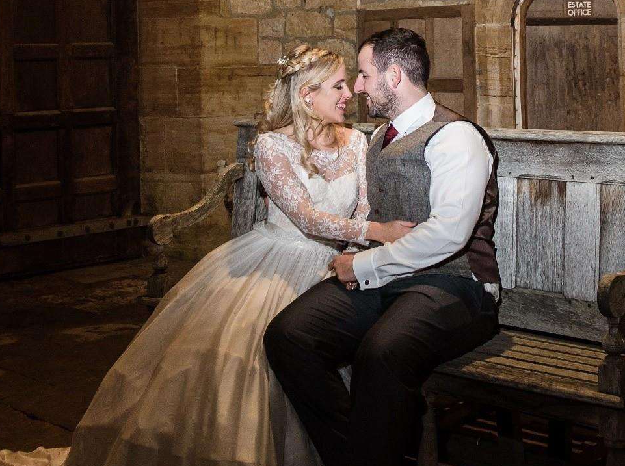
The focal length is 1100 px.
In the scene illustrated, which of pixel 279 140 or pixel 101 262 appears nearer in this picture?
pixel 279 140

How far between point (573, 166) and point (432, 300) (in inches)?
27.0

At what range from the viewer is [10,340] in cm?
554

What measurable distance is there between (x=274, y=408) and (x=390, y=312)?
434 mm

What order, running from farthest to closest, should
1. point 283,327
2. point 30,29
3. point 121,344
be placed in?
point 30,29 > point 121,344 > point 283,327

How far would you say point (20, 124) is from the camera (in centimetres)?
702

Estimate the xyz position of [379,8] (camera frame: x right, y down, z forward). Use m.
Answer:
(0.48, -1.61, 7.90)

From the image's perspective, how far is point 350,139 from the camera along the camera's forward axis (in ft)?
12.5

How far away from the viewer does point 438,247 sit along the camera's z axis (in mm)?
3183

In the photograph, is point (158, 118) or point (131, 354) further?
point (158, 118)

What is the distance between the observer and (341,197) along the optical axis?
3708mm

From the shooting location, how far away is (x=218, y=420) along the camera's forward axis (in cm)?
312

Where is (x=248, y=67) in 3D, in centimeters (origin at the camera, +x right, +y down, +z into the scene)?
(-43, -112, 751)

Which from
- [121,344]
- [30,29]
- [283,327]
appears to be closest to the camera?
[283,327]

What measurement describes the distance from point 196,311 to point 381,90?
2.98 ft

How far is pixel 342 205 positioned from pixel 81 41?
13.6ft

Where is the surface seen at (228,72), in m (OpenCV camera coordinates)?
(-0.56, -1.08, 7.44)

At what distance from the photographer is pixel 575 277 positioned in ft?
11.3

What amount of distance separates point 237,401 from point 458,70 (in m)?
4.91

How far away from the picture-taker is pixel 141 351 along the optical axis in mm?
3541

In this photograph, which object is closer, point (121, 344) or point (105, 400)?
point (105, 400)

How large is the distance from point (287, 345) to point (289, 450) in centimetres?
31

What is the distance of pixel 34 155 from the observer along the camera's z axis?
7.14 m
